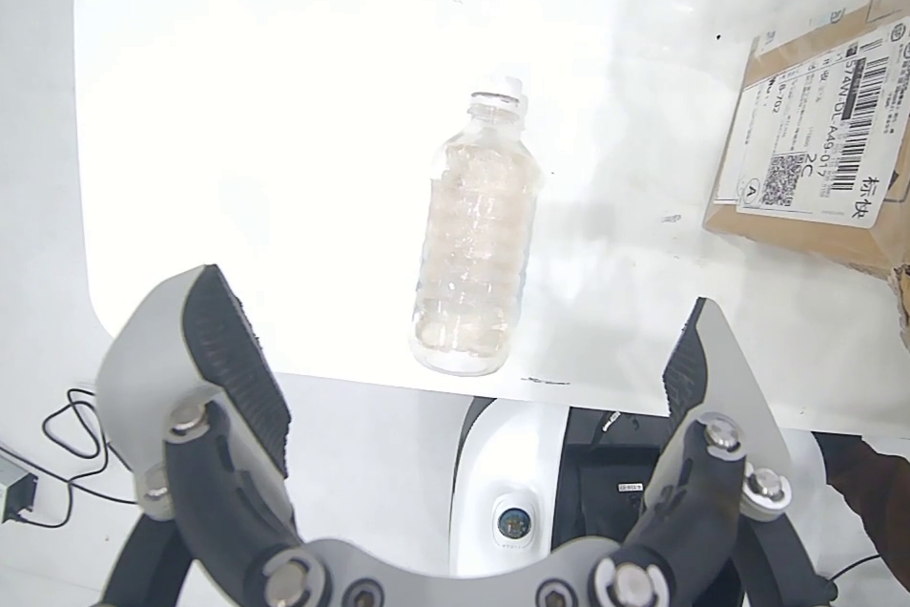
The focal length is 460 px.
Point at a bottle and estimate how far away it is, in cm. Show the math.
Pixel: (484, 176)
Opposite edges: (428, 219), (531, 232)
Span in the image = √((531 - 428)² + (232 - 219)²) = 104 px
Physical span ≈ 6.4 cm
Depth = focal length · physical span / span in the image = 460 · 6.4 / 104 = 28.3 cm
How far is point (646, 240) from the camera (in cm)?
31.7
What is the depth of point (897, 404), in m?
0.330
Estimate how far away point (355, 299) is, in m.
0.336
